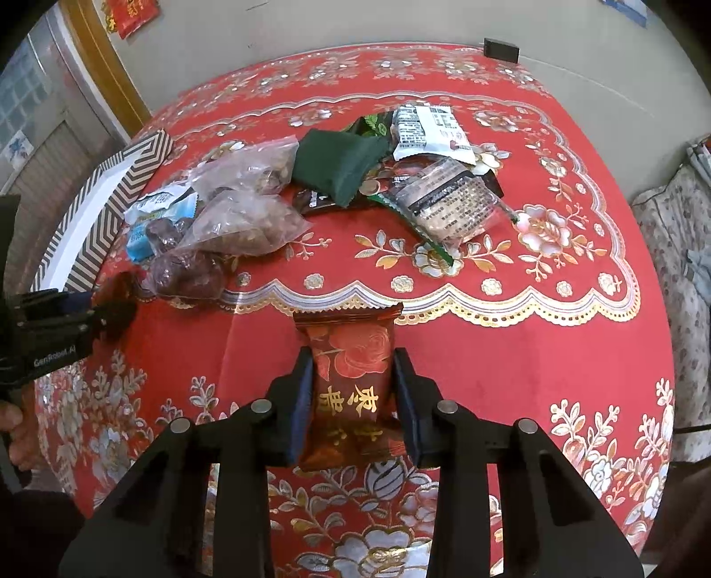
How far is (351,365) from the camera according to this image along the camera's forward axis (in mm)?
104

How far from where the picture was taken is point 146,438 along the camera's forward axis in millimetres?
127

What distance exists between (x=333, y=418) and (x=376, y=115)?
0.199 m

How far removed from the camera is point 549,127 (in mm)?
202

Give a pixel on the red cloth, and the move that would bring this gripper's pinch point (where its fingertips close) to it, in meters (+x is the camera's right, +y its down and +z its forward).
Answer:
[511,285], offset (0.091, -0.040, 0.010)

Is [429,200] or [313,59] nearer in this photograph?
[429,200]

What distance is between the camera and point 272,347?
5.73 inches

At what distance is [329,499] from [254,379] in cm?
7.6

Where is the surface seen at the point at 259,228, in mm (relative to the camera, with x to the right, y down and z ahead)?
(-53, -35, 147)

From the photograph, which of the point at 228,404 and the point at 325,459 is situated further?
the point at 228,404

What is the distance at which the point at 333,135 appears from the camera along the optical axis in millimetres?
173

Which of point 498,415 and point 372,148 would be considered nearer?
point 498,415

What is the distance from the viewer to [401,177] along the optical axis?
0.174m

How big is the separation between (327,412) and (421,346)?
0.061 meters

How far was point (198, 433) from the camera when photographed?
0.066 metres

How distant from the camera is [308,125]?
0.804 ft

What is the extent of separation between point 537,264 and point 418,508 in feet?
0.499

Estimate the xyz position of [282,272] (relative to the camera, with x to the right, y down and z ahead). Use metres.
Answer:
(-0.043, -0.011, 0.166)
